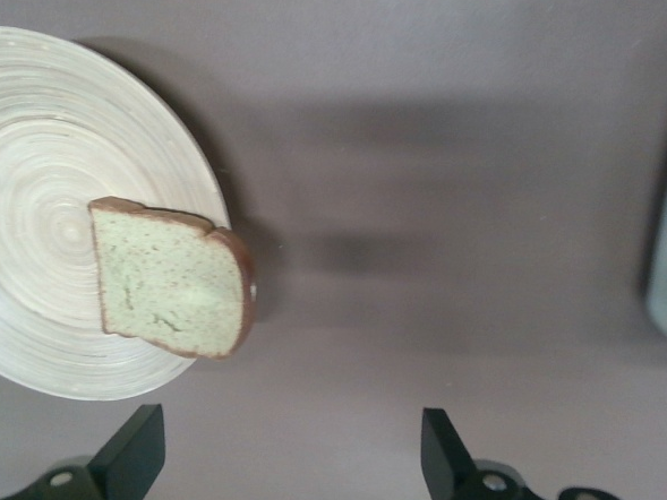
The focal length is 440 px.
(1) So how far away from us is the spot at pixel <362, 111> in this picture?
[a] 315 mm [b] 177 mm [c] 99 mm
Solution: [a] 315 mm
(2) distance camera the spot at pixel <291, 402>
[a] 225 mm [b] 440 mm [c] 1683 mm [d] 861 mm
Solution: [b] 440 mm
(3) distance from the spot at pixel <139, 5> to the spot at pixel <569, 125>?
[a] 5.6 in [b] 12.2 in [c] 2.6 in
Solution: [b] 12.2 in
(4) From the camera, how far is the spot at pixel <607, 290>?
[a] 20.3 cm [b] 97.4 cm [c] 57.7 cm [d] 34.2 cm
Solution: [d] 34.2 cm
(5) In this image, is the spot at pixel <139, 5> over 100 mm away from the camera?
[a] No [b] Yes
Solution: [b] Yes
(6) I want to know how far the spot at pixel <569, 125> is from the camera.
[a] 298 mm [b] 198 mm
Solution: [a] 298 mm
